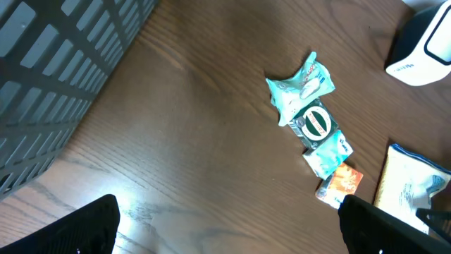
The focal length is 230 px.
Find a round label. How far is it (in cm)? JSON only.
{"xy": [317, 128], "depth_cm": 37.6}
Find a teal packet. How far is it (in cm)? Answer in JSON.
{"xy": [294, 91], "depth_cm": 35.5}
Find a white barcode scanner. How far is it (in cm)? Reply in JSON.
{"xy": [418, 64], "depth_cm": 39.0}
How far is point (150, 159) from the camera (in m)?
0.337
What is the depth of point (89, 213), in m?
0.080
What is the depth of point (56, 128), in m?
0.236
